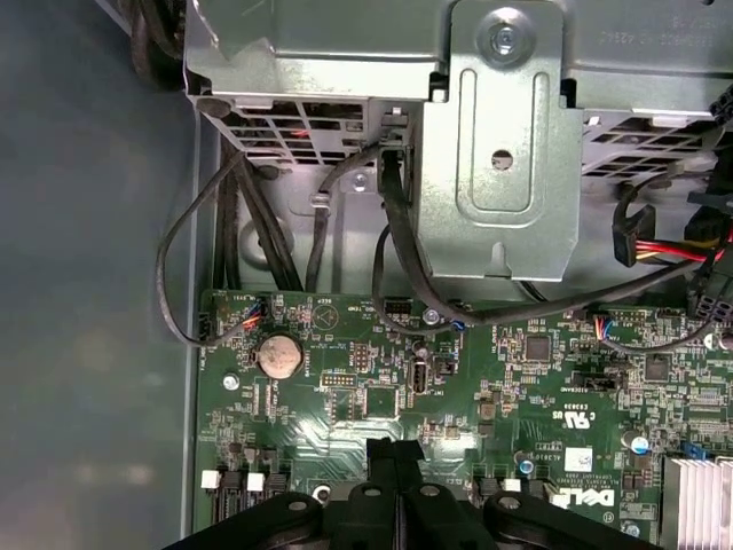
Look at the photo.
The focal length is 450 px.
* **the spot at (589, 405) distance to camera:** 21.7 cm
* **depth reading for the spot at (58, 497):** 12.5 cm
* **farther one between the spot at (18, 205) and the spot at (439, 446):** the spot at (439, 446)
